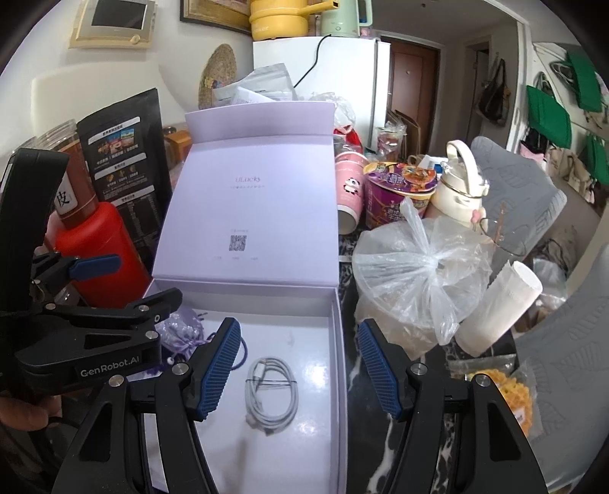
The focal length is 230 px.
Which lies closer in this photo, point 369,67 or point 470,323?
point 470,323

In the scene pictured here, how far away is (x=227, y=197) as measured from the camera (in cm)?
27.9

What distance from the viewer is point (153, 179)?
0.266 m

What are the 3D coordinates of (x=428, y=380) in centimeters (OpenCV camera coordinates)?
(4.7, 4.4, 6.7)

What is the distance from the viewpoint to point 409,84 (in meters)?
2.470

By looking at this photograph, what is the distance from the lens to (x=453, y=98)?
2.006 metres

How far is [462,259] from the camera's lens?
192 millimetres

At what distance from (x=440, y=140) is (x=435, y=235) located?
3.471 meters

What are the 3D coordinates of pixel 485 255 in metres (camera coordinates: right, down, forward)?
(0.194, -0.004, 0.188)

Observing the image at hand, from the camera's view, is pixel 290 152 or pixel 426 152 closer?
pixel 290 152

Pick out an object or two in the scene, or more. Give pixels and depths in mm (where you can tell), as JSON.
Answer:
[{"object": "counter", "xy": [371, 437], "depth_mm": 171}, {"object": "plastic bag", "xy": [423, 273], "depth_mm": 196}, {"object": "coiled cable", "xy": [271, 393]}]

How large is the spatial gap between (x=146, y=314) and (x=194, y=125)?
0.308 metres

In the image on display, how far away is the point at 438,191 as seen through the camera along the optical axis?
0.325 m

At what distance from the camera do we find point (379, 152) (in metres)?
0.615

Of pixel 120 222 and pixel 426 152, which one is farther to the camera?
pixel 426 152

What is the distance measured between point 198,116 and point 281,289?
0.283 m

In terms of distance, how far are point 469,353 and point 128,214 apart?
497 millimetres

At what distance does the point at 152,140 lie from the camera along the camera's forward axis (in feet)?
0.780
